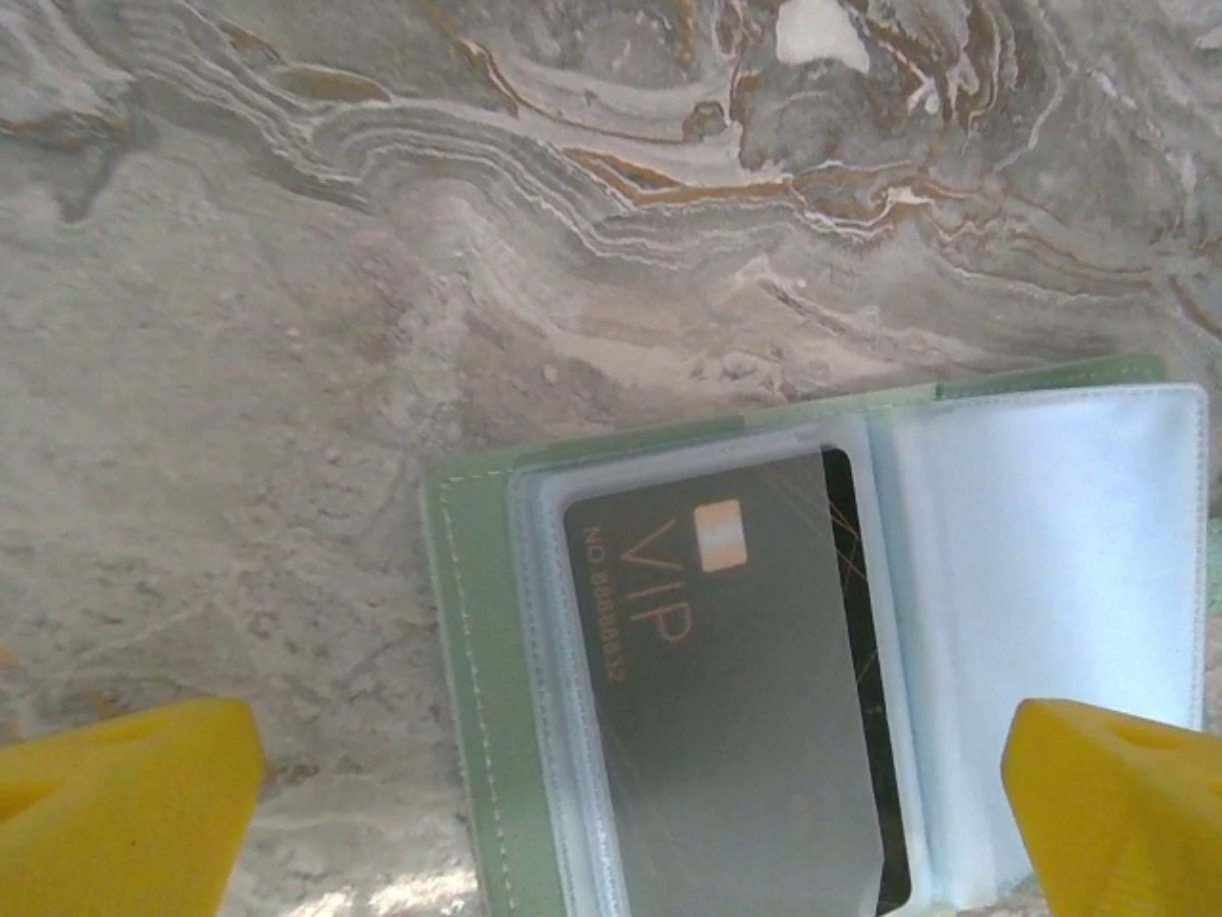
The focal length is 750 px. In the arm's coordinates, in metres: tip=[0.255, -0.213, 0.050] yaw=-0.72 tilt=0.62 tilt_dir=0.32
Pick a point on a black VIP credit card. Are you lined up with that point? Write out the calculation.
Black VIP credit card: pixel (736, 705)
Where the gripper would land if lowered vertically: (571, 692)
Error right in the picture ≈ 0.028 m
Error up in the picture ≈ -0.005 m
Picture right, in the arm's axes = (cos(yaw), sin(yaw)) = (cos(-0.72), sin(-0.72)) = (0.752, -0.659)
Picture up, in the arm's axes = (-sin(yaw), cos(yaw)) = (0.659, 0.752)
Move = error right × picture right + error up × picture up = 0.028 × (0.752, -0.659) + (-0.005) × (0.659, 0.752) = (0.018, -0.022) m
Target = tip + move = (0.255, -0.213) + (0.018, -0.022) = (0.273, -0.235) m
Length of the move = √(0.018² + (-0.022)²) = 0.028 m
Lined up (within 0.02 m)? 0.028 ≥ 0.02, so no
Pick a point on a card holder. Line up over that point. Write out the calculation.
Card holder: pixel (478, 631)
Where the gripper would land if lowered vertically: (571, 692)
Error right in the picture ≈ -0.013 m
Error up in the picture ≈ 0.009 m
Picture right, in the arm's axes = (cos(yaw), sin(yaw)) = (cos(-0.72), sin(-0.72)) = (0.752, -0.659)
Picture up, in the arm's axes = (-sin(yaw), cos(yaw)) = (0.659, 0.752)
Move = error right × picture right + error up × picture up = -0.013 × (0.752, -0.659) + 0.009 × (0.659, 0.752) = (-0.004, 0.015) m
Target = tip + move = (0.255, -0.213) + (-0.004, 0.015) = (0.251, -0.198) m
Length of the move = √((-0.004)² + 0.015²) = 0.016 m
Lined up already (within 0.02 m)? 0.016 < 0.02, so yes
